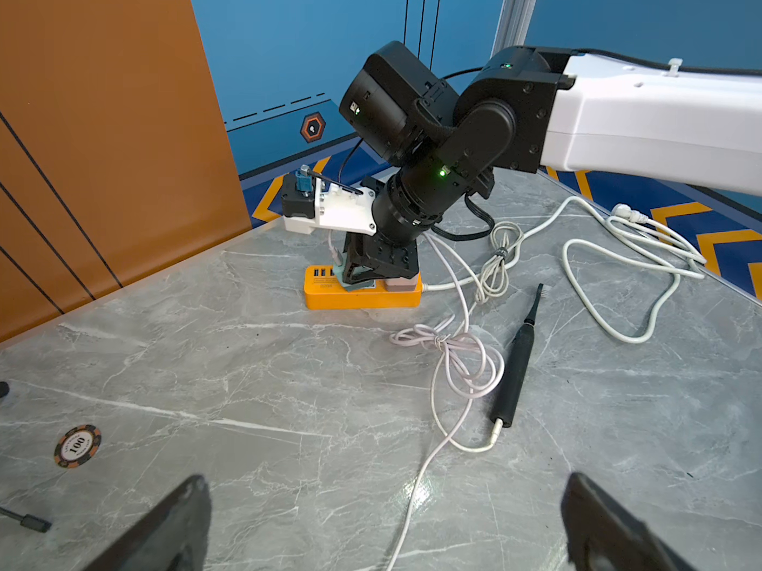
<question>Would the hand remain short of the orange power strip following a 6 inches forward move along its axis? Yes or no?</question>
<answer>Yes.</answer>
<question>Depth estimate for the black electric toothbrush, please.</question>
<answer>Approximately 16.5 inches.</answer>
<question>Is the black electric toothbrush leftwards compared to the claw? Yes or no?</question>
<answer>No.</answer>
